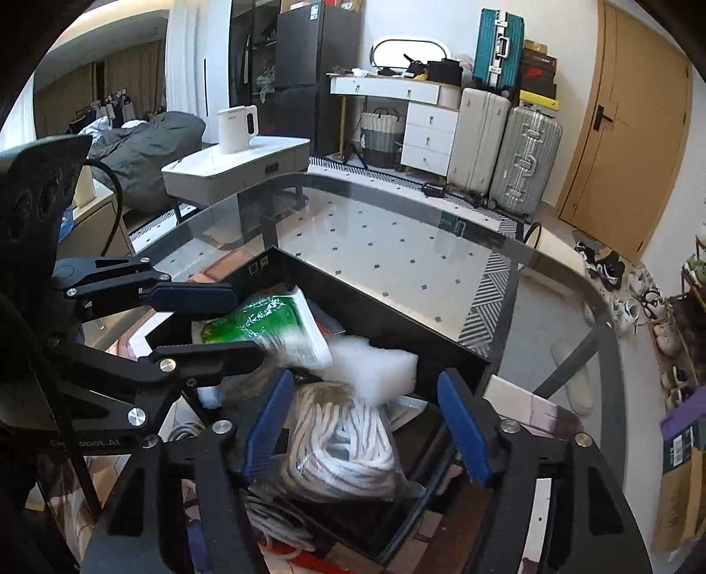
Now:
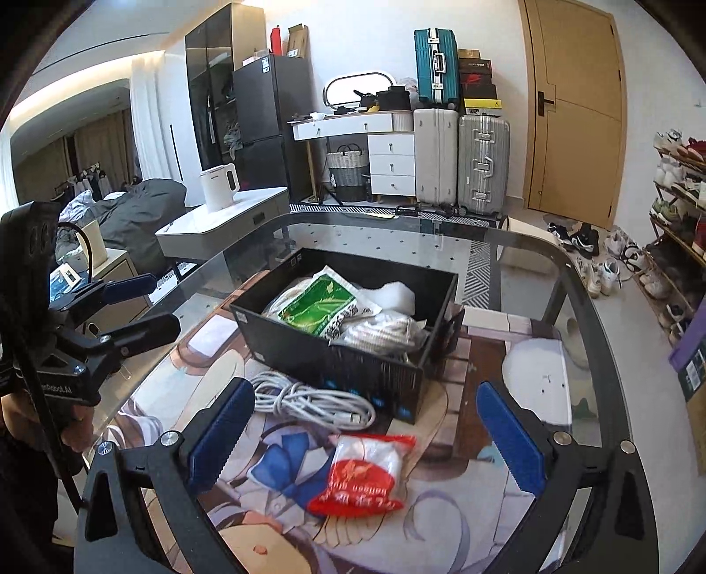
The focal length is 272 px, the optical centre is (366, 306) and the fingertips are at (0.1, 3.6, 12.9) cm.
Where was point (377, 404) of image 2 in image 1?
[320, 520]
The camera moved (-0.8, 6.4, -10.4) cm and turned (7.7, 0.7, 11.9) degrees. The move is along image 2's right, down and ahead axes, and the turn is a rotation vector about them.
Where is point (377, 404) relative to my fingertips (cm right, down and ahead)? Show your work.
Same point in image 1: (320, 520)
Lens distortion: too large to triangulate
Estimated depth ≈ 20.2 cm
Right of the camera ≈ 0.9 cm
Down from the camera ≈ 7.6 cm
Offset = (right, down, depth) − fingertips = (0.9, 7.6, 20.2) − (0.1, 3.6, 12.9) = (0.8, 4.0, 7.3) cm
Between the fingers? no
